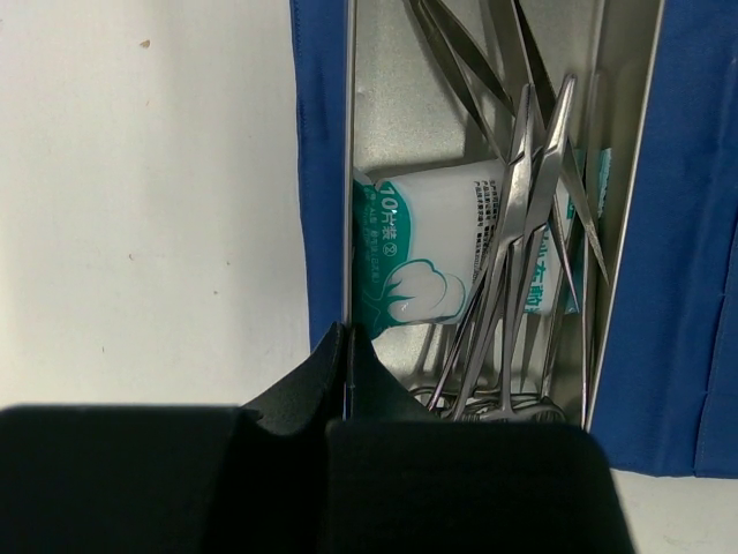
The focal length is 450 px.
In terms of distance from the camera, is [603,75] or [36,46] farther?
[36,46]

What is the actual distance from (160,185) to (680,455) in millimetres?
251

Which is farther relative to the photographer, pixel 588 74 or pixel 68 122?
pixel 68 122

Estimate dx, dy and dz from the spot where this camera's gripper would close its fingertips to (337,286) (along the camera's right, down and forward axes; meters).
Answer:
(-0.007, -0.015, 0.043)

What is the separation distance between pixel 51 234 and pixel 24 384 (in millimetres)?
88

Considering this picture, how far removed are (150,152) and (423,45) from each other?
122 millimetres

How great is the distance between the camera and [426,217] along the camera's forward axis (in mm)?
136

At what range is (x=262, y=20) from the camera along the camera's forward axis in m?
0.173

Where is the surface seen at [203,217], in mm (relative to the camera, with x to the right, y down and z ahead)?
(-72, -27, 198)

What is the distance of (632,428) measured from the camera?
188 millimetres

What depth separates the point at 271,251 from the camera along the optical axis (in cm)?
19.6

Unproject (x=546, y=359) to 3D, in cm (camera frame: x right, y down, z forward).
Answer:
(7.2, 3.2, 18.0)

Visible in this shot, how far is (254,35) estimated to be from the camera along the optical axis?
0.175 m

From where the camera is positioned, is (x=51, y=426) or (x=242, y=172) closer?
(x=51, y=426)

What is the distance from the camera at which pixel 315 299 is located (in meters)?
0.196

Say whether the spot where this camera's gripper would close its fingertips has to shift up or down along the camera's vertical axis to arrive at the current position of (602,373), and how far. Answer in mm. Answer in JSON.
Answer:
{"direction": "down", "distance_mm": 21}

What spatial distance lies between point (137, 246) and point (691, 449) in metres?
0.257

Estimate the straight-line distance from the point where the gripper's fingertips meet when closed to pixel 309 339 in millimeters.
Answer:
58

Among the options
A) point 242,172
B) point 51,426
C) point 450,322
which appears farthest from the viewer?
point 242,172

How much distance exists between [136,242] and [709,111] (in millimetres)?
235

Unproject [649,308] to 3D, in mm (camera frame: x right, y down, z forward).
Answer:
(111, 11, 175)

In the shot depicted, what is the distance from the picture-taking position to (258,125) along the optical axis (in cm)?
18.3

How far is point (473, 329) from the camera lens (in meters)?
0.157

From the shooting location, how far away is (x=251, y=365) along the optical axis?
0.697 feet

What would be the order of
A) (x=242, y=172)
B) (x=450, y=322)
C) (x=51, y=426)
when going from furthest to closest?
(x=242, y=172) → (x=450, y=322) → (x=51, y=426)

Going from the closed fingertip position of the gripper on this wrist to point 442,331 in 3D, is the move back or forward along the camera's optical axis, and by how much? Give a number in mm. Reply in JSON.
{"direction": "forward", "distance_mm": 36}
